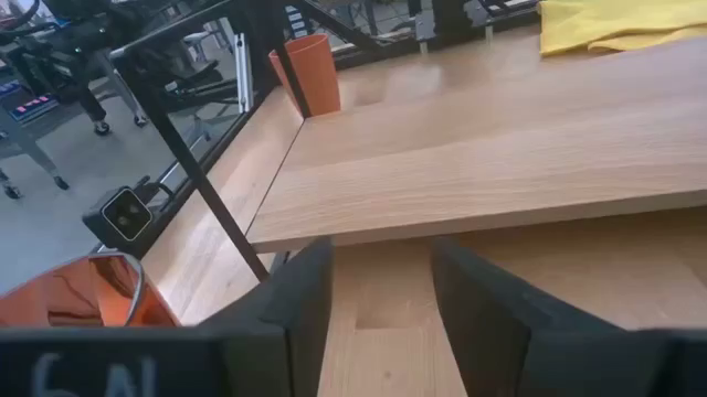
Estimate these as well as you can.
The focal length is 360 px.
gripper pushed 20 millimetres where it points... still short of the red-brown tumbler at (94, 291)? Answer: yes
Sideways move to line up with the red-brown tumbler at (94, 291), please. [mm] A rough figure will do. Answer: left by 128 millimetres
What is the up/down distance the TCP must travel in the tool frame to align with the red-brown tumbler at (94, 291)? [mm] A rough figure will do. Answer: down by 39 millimetres
